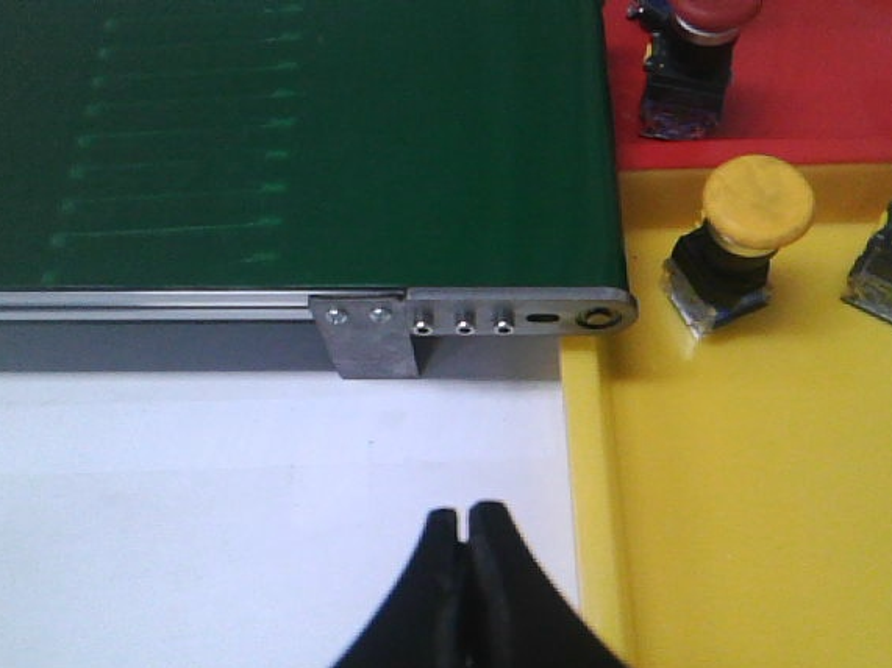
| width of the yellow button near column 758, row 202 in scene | 1.4 inches |
